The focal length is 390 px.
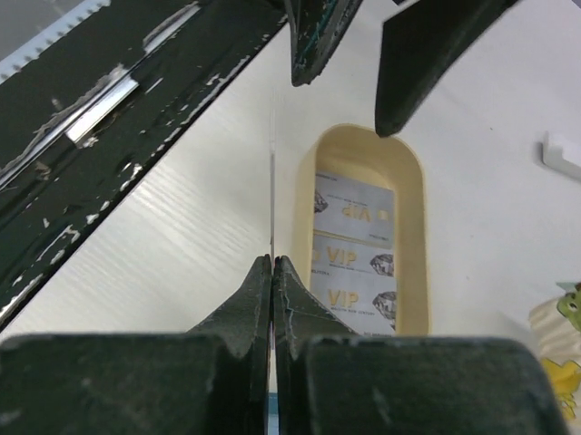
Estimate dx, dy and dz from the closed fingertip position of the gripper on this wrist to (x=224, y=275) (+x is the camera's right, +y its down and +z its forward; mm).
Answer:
(-43, 26, 145)

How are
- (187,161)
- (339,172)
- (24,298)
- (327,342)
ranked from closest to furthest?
(327,342) < (24,298) < (187,161) < (339,172)

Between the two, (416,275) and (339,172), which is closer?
(416,275)

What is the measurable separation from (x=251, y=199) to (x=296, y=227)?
0.042 m

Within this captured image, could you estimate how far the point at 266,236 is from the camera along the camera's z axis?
12.35 inches

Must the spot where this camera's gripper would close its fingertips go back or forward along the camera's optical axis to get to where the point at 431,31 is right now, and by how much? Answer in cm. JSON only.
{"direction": "forward", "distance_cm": 4.9}

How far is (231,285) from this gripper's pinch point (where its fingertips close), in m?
0.153

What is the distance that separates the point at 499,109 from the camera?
1.485ft

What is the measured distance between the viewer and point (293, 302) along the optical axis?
0.097m

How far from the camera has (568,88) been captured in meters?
0.510

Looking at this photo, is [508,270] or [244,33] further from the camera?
[508,270]

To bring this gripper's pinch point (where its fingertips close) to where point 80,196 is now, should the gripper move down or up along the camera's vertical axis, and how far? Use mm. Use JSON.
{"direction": "up", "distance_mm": 32}

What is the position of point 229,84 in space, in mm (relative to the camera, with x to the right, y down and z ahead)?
(-54, -116, 340)

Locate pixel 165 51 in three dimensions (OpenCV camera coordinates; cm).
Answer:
(-10.5, -14.0, 32.5)

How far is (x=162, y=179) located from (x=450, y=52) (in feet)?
0.692

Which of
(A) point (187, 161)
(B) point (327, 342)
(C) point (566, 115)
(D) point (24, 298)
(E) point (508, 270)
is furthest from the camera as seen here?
(C) point (566, 115)

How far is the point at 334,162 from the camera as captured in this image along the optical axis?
34.4 cm

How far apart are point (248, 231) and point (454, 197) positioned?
21.5 cm

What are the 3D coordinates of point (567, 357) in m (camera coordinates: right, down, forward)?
(0.157, 0.080, 0.226)

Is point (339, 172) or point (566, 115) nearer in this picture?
point (339, 172)

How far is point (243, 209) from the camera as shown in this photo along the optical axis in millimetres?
313

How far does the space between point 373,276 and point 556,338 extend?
12.9cm

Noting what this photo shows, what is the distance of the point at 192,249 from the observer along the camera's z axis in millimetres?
291

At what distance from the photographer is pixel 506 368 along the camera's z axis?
0.108 ft

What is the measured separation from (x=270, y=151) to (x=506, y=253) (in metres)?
0.257

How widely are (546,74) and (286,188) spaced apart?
0.399 m

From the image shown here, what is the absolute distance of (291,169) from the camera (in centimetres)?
33.8
